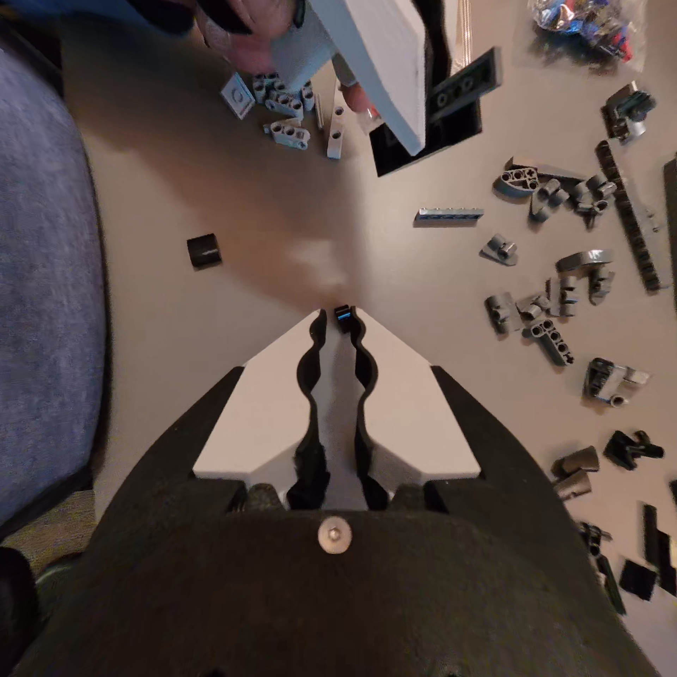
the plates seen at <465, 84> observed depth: 0.079 m
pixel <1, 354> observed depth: 0.115 m
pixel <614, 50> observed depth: 0.187 m
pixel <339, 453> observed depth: 0.162 m
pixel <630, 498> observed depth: 0.168 m
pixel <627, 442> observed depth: 0.167 m
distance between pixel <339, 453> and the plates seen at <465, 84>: 0.163 m
